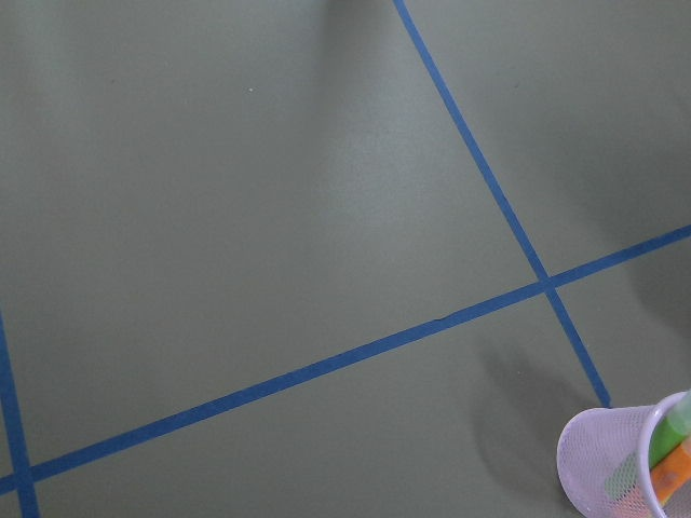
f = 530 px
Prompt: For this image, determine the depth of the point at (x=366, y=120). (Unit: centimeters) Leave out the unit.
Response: 47.1

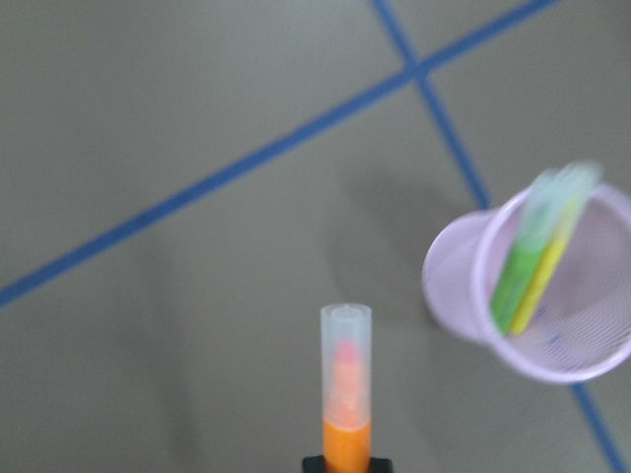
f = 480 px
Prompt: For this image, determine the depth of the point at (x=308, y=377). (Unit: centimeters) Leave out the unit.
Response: 31.7

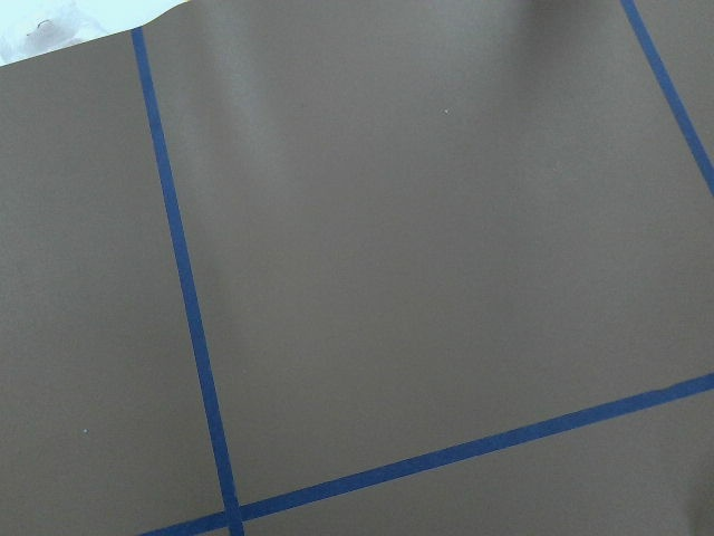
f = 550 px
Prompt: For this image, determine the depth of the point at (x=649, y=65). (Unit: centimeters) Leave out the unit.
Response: 43.8

